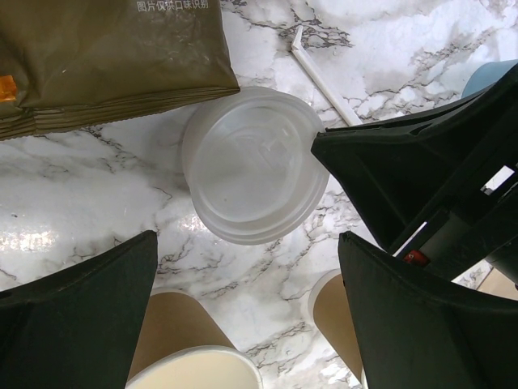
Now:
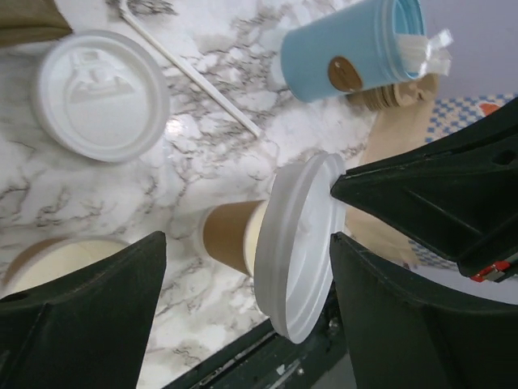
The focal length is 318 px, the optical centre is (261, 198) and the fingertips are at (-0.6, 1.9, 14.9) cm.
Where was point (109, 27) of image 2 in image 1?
[274, 63]
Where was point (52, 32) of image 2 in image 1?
[217, 91]
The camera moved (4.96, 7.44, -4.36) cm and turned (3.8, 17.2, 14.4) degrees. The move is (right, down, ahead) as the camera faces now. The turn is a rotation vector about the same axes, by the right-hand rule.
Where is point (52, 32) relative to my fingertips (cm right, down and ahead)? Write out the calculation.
Same point in image 1: (217, 91)
Lens distortion: small
With the camera's turn undone = (217, 91) rotated by (-3.8, -17.2, -14.4) degrees = (89, 132)
Disparity in y = 132 − 32 = 100 px
Pixels from centre = 132 − 198 = -66 px
Depth = (focal length × move down − pixels from centre × move ahead) / disparity = (318 × 7.44 − (-66) × (-4.36)) / 100 = (2365.92 − 287.76) / 100 = 2078.16 / 100 = 20.8 cm
Right of the camera ≈ -13.9 cm
Down from the camera ≈ -11.0 cm
From the fingertips = (right, down, depth) − fingertips = (-13.9, -11.0, 20.8) − (-0.6, 1.9, 14.9) = (-13.3, -12.9, 5.9) cm
Between the fingers? no
